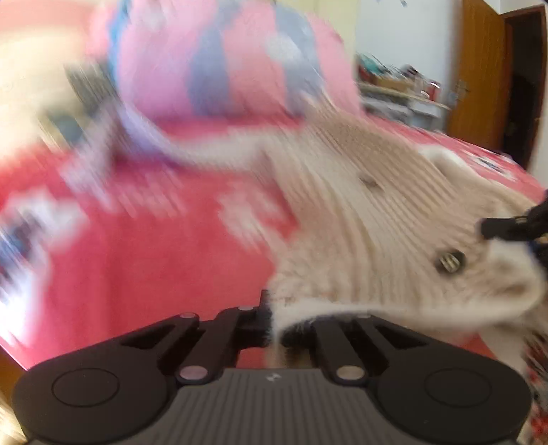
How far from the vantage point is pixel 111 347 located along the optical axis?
0.062 m

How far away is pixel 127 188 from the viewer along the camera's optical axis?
350 millimetres

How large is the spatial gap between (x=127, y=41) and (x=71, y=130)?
284 mm

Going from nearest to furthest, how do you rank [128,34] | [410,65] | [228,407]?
[228,407]
[128,34]
[410,65]

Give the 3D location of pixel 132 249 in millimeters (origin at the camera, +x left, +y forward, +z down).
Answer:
(134, 227, 25)

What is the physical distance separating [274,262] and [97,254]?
0.557ft

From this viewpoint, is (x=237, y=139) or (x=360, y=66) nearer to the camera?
(x=237, y=139)

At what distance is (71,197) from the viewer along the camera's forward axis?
0.317 m

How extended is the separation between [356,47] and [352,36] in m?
0.303

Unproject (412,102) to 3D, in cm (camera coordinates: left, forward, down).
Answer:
(-119.0, 191.1, -105.2)

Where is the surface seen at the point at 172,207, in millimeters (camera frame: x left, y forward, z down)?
(123, 308, -20)

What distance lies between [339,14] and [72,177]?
7.581 feet

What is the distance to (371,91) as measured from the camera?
6.482ft

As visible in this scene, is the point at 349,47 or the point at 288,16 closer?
the point at 288,16

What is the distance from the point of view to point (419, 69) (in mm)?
2004

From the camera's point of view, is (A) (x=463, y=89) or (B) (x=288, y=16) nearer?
(B) (x=288, y=16)

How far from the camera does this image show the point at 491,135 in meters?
2.008

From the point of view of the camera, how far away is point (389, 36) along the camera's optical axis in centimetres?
192.4

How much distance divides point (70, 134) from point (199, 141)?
372 millimetres

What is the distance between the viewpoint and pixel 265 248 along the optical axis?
0.820 ft

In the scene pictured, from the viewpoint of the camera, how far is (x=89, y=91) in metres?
0.548

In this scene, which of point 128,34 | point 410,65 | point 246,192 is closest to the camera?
point 246,192

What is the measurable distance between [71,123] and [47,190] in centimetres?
34.6
